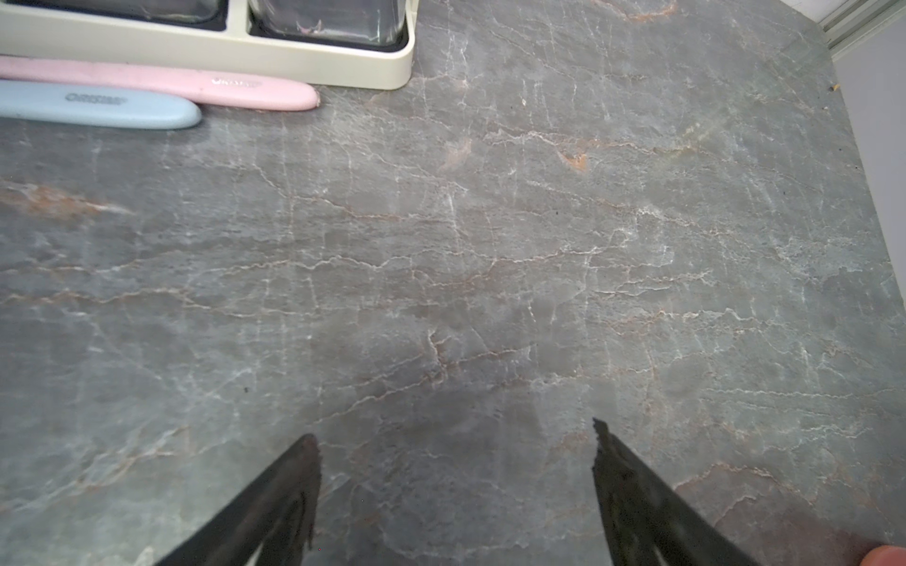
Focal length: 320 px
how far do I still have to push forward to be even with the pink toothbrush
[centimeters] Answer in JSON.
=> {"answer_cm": 9.5}
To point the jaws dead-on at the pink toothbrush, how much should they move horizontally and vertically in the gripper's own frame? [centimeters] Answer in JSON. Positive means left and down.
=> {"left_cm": 10.9, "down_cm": -9.4}
